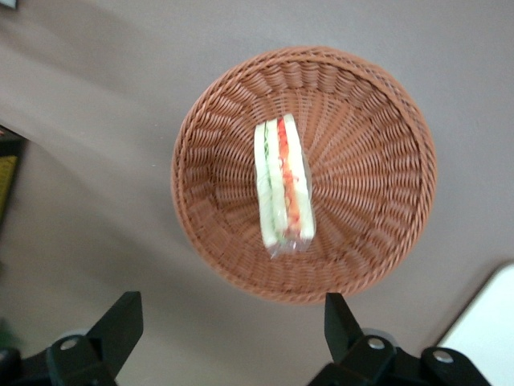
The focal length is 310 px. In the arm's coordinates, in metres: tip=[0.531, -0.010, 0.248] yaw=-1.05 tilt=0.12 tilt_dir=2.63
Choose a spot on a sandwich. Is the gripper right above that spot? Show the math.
Sandwich: at (283, 184)
Spot straight below the gripper: (259, 219)
Gap right in the image ≈ 0.021 m
Gap up in the image ≈ 0.029 m
Image right, in the arm's axes = (cos(yaw), sin(yaw)) = (cos(-1.05), sin(-1.05)) = (0.498, -0.867)
Image up, in the arm's axes = (-sin(yaw), cos(yaw)) = (0.867, 0.498)
Move = gap right · image right + gap up · image up = 0.021 · (0.498, -0.867) + 0.029 · (0.867, 0.498) = (0.036, -0.004) m
Target = tip + move = (0.531, -0.010) + (0.036, -0.004) = (0.567, -0.014) m
Length of the move = √(0.036² + (-0.004)²) = 0.036 m
Lined up (within 0.02 m)? 0.036 ≥ 0.02, so no
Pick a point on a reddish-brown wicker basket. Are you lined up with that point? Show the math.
Reddish-brown wicker basket: at (377, 161)
Spot straight below the gripper: (259, 219)
Gap right in the image ≈ 0.134 m
Gap up in the image ≈ 0.044 m
Image right, in the arm's axes = (cos(yaw), sin(yaw)) = (cos(-1.05), sin(-1.05)) = (0.498, -0.867)
Image up, in the arm's axes = (-sin(yaw), cos(yaw)) = (0.867, 0.498)
Move = gap right · image right + gap up · image up = 0.134 · (0.498, -0.867) + 0.044 · (0.867, 0.498) = (0.105, -0.094) m
Target = tip + move = (0.531, -0.010) + (0.105, -0.094) = (0.636, -0.104) m
Length of the move = √(0.105² + (-0.094)²) = 0.141 m
Lined up (within 0.02 m)? 0.141 ≥ 0.02, so no
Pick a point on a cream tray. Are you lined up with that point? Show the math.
Cream tray: at (491, 322)
Spot straight below the gripper: (259, 219)
Gap right in the image ≈ 0.306 m
Gap up in the image ≈ -0.178 m
Image right, in the arm's axes = (cos(yaw), sin(yaw)) = (cos(-1.05), sin(-1.05)) = (0.498, -0.867)
Image up, in the arm's axes = (-sin(yaw), cos(yaw)) = (0.867, 0.498)
Move = gap right · image right + gap up · image up = 0.306 · (0.498, -0.867) + (-0.178) · (0.867, 0.498) = (-0.002, -0.354) m
Target = tip + move = (0.531, -0.010) + (-0.002, -0.354) = (0.529, -0.364) m
Length of the move = √((-0.002)² + (-0.354)²) = 0.354 m
Lined up (within 0.02 m)? 0.354 ≥ 0.02, so no
